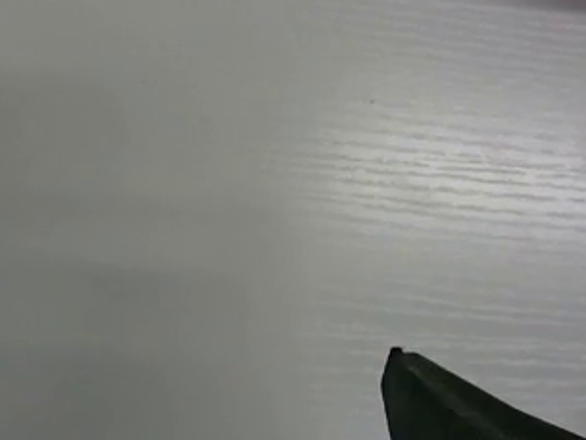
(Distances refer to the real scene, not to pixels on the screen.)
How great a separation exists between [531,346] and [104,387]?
14.1cm

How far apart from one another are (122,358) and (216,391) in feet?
0.108

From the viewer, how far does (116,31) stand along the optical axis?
0.767ft

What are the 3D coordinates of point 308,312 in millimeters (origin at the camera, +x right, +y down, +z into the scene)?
(5, 30, 247)

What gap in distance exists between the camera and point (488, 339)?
0.832 feet

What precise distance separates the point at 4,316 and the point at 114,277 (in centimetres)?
3.9

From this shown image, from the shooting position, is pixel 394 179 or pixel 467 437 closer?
pixel 467 437

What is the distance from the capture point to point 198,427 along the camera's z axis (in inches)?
9.68

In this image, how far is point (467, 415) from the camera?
0.351 ft

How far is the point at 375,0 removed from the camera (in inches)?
9.50

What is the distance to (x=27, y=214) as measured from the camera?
0.235 metres

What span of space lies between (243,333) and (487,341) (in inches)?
3.15

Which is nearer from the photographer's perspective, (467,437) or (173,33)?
(467,437)

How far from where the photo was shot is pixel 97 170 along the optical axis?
0.236 m

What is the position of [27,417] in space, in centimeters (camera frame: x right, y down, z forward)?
(-8.9, 6.6, 24.0)

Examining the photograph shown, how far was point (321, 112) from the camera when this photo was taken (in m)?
0.242

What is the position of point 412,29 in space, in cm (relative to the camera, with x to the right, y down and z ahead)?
(3.6, -5.8, 24.3)

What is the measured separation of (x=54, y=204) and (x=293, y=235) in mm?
77

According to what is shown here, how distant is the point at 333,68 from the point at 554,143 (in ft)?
0.242

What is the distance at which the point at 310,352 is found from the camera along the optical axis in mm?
248
